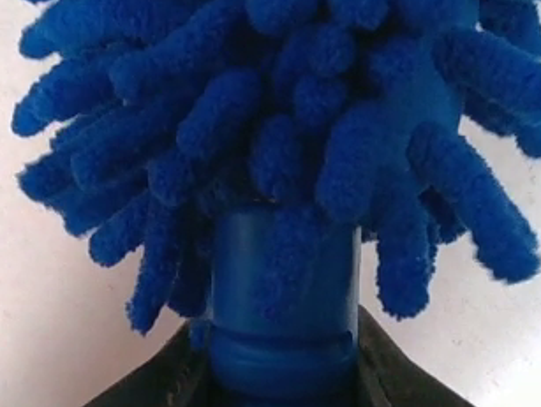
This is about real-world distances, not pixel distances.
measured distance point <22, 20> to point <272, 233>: 0.256 metres
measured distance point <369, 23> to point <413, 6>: 0.007 metres
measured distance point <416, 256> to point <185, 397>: 0.038 metres
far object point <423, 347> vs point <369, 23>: point <423, 347>
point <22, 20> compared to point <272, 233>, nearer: point <272, 233>
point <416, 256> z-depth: 0.100 metres
